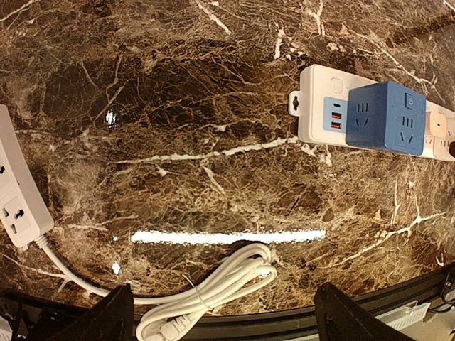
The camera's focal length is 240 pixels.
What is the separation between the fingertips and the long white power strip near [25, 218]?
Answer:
8.7 inches
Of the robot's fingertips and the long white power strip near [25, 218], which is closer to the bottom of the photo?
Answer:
the robot's fingertips
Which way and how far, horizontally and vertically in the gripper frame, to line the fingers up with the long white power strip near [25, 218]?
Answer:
left 7.9 inches and down 1.3 inches
